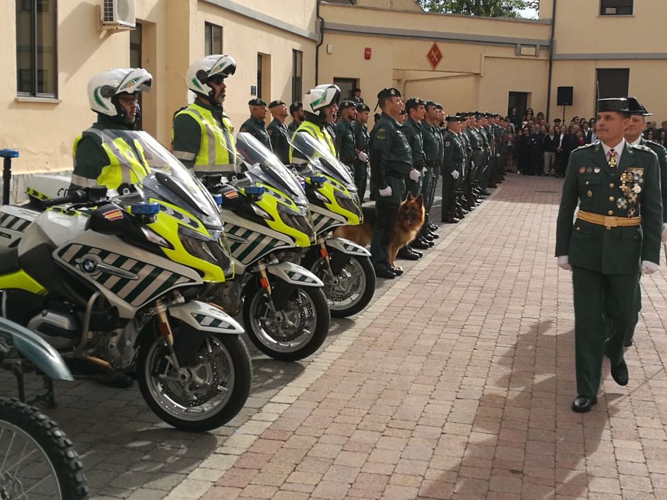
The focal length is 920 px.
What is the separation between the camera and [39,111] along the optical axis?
13.7m

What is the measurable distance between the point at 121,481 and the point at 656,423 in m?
3.13

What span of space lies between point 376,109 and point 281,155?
45.9 ft

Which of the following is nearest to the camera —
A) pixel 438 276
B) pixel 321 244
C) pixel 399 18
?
pixel 321 244

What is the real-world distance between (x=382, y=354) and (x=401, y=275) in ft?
12.4

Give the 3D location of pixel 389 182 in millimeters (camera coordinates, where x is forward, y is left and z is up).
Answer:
(10833, -658, 795)

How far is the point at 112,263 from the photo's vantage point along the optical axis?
4907mm

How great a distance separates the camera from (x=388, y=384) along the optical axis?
20.2 feet

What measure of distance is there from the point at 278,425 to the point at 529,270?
6642 millimetres

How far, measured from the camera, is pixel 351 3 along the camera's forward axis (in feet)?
135

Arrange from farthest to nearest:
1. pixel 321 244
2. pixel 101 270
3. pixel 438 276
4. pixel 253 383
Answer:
pixel 438 276
pixel 321 244
pixel 253 383
pixel 101 270

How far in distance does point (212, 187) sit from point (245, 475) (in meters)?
2.45

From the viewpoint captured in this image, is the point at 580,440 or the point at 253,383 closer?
the point at 580,440

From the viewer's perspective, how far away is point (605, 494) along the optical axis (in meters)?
4.42

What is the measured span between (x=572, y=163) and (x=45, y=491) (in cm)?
396

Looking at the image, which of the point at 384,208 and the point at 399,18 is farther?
the point at 399,18

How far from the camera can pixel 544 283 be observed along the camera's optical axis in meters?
10.4

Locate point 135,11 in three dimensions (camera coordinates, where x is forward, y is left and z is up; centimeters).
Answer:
(1593, 342, 410)

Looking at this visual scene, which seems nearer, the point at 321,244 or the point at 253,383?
the point at 253,383

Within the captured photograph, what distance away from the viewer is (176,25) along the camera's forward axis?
692 inches

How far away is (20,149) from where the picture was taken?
43.5 feet

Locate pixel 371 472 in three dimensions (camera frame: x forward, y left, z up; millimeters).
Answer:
(4615, -191, -1109)

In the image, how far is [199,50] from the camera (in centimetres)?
1835
